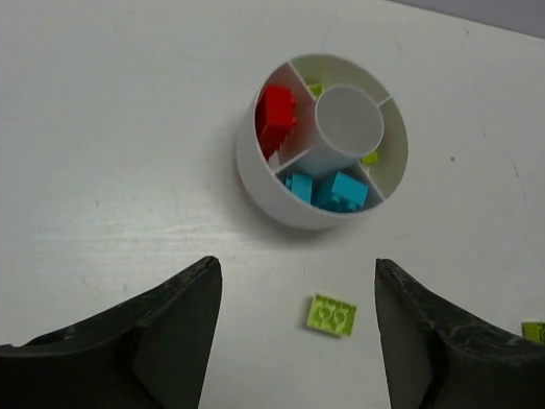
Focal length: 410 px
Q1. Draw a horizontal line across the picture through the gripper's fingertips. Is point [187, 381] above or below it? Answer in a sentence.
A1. Point [187, 381] appears below the gripper's fingertips in the picture.

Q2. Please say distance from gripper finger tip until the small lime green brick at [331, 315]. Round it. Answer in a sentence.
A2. Distance from the claw tips to the small lime green brick at [331, 315] is estimated at 10 in.

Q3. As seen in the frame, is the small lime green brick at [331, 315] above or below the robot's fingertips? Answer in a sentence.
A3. In the frame, the small lime green brick at [331, 315] is below the robot's fingertips.

